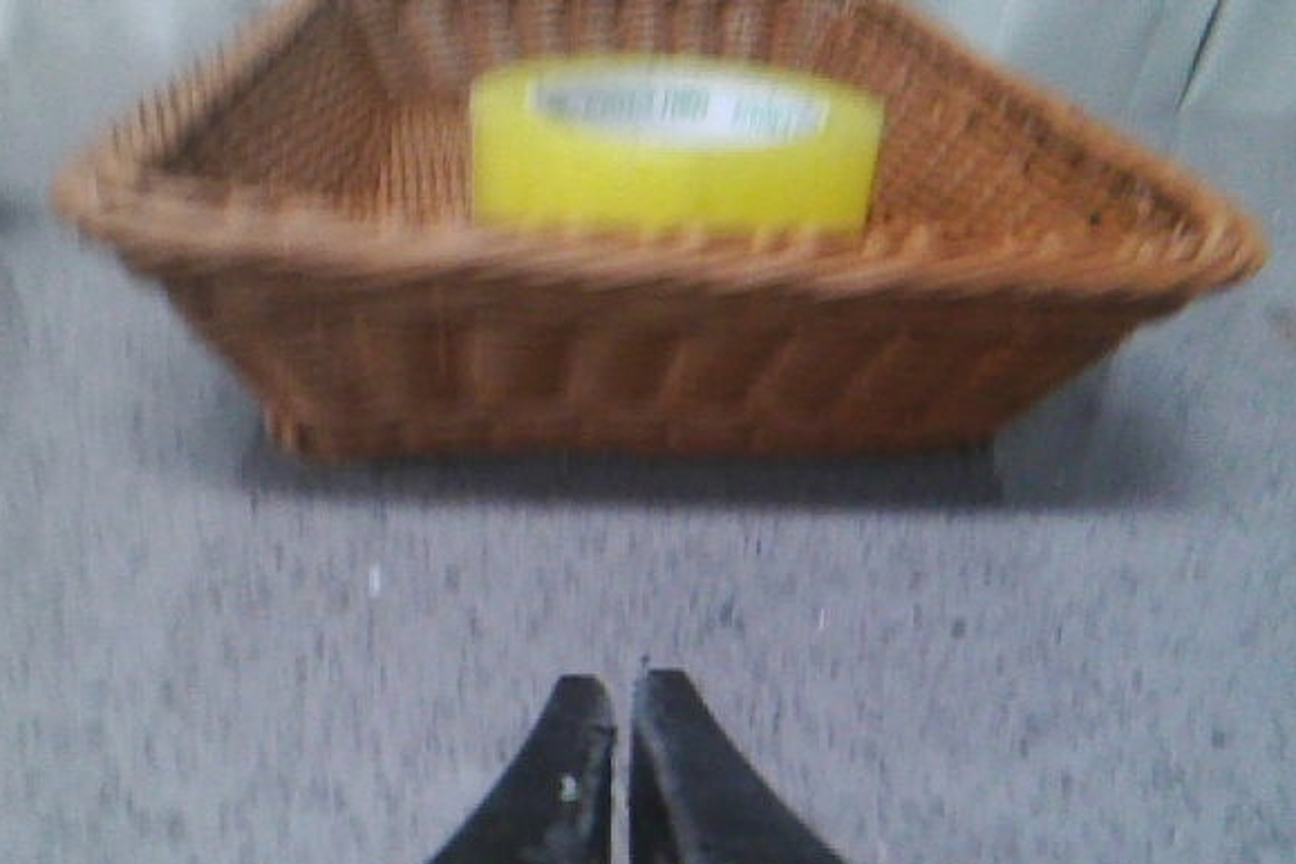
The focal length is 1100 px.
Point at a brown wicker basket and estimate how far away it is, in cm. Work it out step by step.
Position in the image: (641, 339)
Opposite edges: (79, 230), (1259, 230)
Apparent size = 1259 − 79 = 1180 px
Physical size ≈ 22.6 cm
Depth = focal length × physical size ÷ apparent size = 1100 × 22.6 ÷ 1180 = 21.1 cm
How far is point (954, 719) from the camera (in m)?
0.194
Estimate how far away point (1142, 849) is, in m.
0.173
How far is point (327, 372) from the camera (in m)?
0.225
